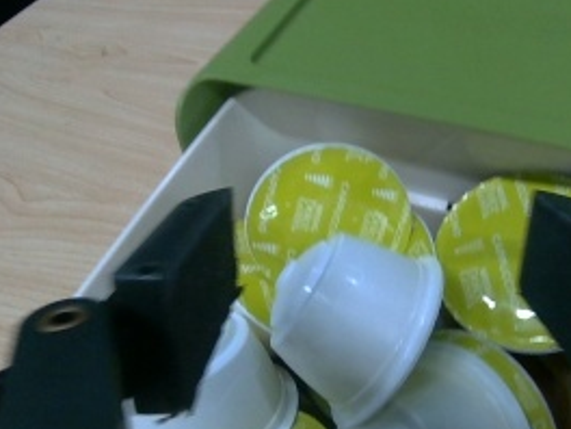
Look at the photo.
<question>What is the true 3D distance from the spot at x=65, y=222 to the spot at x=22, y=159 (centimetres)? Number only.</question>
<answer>7.9</answer>
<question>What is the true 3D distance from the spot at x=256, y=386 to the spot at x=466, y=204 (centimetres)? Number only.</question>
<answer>8.2</answer>
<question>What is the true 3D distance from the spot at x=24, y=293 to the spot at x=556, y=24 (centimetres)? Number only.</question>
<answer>28.5</answer>
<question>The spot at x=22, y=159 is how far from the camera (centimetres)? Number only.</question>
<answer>34.6</answer>
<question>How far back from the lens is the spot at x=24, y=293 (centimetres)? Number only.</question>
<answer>27.3</answer>
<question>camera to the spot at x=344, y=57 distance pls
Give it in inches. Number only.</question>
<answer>5.9</answer>
